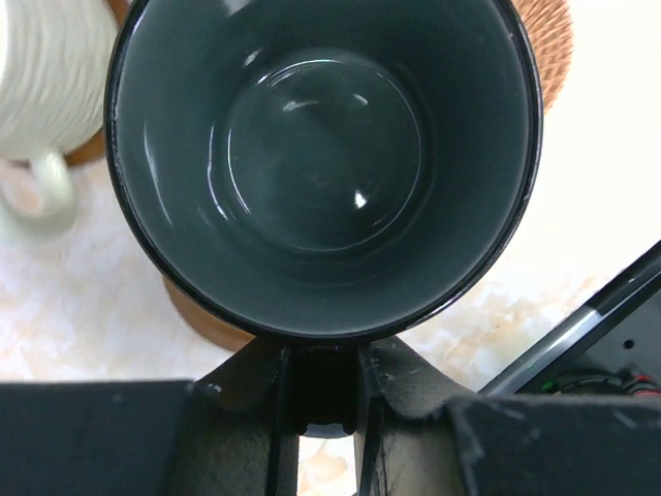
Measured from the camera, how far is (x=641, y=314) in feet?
0.84

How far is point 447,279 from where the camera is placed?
99 mm

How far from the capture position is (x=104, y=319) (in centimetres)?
26.0

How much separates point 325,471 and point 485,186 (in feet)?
0.80

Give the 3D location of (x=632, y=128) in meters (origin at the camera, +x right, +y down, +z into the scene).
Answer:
(0.161, -0.064, 0.236)

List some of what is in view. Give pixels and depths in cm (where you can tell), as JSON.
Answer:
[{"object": "dark coaster", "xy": [201, 318]}, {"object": "dark teal cup", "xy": [322, 165], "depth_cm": 13.1}]

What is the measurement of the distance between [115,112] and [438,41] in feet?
0.25

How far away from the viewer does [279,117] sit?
128 mm

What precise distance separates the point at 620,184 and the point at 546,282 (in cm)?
6.6

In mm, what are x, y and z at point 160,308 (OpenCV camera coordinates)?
(-99, 35, 258)

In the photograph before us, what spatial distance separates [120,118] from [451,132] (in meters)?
0.08

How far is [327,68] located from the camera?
125mm

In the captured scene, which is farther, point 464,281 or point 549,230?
point 549,230

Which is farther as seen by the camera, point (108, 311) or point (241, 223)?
point (108, 311)

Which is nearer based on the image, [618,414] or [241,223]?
[618,414]

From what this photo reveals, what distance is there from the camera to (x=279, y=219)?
133mm

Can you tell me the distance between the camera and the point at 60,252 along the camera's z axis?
0.820 ft

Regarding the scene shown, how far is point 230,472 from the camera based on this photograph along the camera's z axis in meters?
0.05
